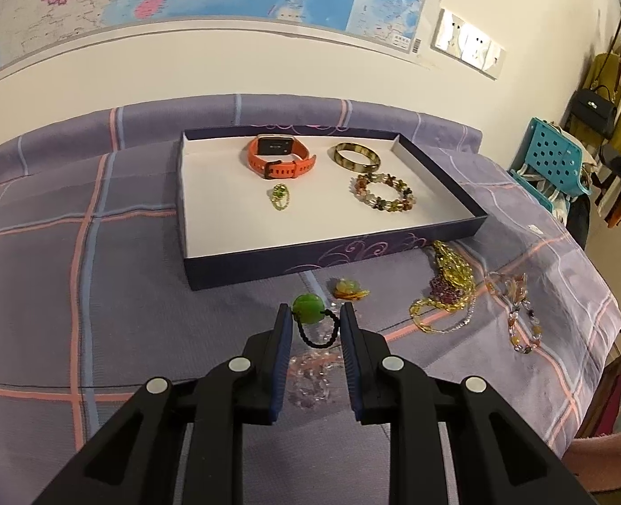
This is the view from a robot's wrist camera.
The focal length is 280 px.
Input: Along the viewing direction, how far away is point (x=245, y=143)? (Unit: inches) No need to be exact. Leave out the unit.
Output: 12
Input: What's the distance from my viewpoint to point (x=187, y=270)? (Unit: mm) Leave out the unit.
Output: 154
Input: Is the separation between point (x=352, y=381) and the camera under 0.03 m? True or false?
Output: False.
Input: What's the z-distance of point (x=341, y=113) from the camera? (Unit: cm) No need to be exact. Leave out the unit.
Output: 39
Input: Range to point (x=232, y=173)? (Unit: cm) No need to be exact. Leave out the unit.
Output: 26
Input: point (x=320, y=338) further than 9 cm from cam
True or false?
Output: True.
